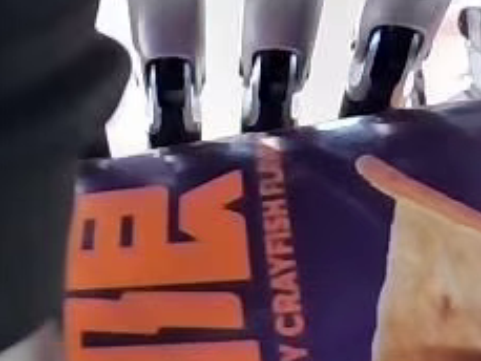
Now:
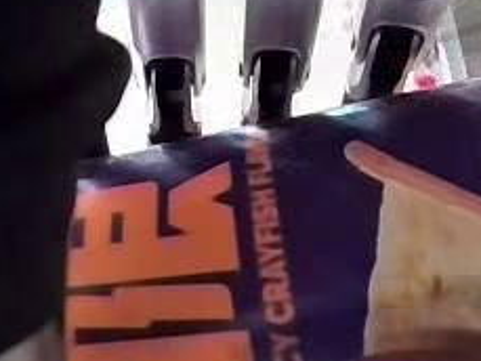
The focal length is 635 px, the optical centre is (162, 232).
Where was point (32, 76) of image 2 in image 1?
on the gripper
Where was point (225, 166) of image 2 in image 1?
moved
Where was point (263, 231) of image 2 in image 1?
moved
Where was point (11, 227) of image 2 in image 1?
on the gripper
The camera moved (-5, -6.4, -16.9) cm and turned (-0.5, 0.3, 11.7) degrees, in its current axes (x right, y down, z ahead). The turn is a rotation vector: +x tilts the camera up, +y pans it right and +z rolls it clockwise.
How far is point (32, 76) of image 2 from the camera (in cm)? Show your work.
Same point in image 1: it moves with the camera, so can't triangulate
Estimated depth ~ 5.2 cm
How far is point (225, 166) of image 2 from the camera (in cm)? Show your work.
Same point in image 1: it moved, so can't triangulate
Estimated depth ~ 9.9 cm
